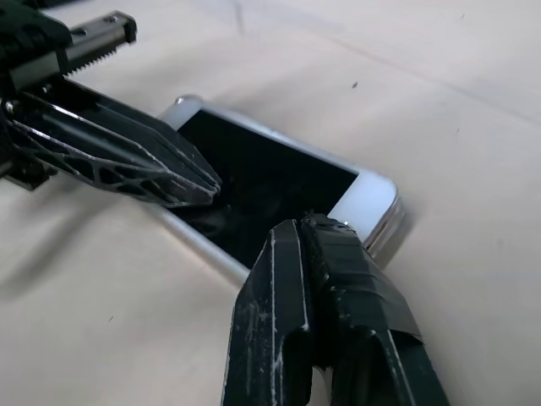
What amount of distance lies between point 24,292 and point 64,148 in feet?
0.219

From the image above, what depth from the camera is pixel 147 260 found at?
0.421ft

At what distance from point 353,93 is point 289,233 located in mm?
140

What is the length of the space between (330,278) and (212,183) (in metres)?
0.067

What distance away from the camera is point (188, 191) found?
0.378 feet

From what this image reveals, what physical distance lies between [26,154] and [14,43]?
3.5 cm

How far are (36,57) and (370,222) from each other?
122 mm

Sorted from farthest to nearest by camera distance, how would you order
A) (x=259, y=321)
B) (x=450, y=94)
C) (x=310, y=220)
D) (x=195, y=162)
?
(x=450, y=94) > (x=195, y=162) > (x=310, y=220) > (x=259, y=321)

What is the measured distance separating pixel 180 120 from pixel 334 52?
4.93 inches

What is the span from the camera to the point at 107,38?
0.415ft

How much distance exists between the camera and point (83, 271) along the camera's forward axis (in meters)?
0.133

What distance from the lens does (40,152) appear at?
11.1cm

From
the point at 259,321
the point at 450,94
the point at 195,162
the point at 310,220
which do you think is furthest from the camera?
the point at 450,94

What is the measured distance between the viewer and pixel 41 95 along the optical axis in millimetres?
111

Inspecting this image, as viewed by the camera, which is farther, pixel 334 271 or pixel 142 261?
pixel 142 261

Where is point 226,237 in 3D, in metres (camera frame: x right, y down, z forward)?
(-0.014, 0.012, 0.116)

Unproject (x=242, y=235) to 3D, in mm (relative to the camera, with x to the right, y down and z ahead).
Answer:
(-8, 11, 115)

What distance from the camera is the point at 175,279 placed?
0.122 metres

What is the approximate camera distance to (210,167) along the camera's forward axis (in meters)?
0.121

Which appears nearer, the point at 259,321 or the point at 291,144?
the point at 259,321

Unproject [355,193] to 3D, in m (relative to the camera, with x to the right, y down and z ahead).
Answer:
(0.032, -0.003, 0.120)

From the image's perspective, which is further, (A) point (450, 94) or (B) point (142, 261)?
(A) point (450, 94)

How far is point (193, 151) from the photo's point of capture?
0.119 metres
